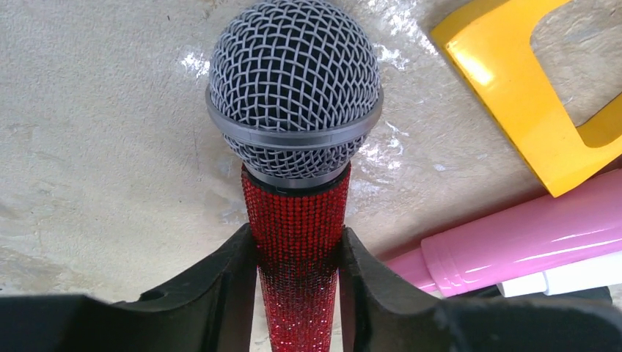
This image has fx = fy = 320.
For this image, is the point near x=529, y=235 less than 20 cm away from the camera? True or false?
True.

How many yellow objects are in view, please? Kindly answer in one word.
One

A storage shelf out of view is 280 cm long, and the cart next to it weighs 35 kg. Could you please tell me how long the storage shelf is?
The storage shelf is 280 cm long.

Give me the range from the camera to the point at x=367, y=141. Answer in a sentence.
Seen from the camera, the point at x=367, y=141 lies at a depth of 13.8 cm.

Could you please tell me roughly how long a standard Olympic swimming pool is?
50 metres

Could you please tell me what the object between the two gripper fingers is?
A microphone

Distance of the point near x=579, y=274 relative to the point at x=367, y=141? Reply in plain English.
Straight-line distance, the point at x=367, y=141 to the point near x=579, y=274: 13.0 cm.

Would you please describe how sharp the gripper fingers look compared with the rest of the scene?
The gripper fingers look blurry, while the rest of the scene is sharper.

